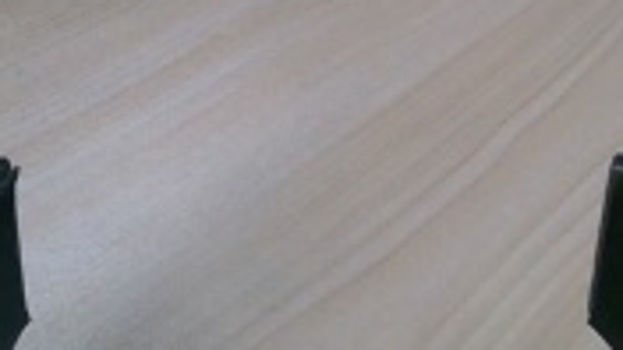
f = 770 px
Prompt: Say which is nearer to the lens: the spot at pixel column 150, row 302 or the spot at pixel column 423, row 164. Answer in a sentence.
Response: Of the spot at pixel column 150, row 302 and the spot at pixel column 423, row 164, the one in front from the camera's view is the spot at pixel column 150, row 302.

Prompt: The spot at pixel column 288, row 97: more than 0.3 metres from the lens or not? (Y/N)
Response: N

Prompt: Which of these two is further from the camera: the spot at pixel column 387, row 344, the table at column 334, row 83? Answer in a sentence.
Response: For the spot at pixel column 387, row 344 versus the table at column 334, row 83, the deeper object is the table at column 334, row 83.

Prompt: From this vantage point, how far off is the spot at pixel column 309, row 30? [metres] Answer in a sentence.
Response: The camera sees the spot at pixel column 309, row 30 at a depth of 0.196 metres.

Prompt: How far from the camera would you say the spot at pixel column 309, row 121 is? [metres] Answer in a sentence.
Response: The spot at pixel column 309, row 121 sits 0.182 metres from the camera.

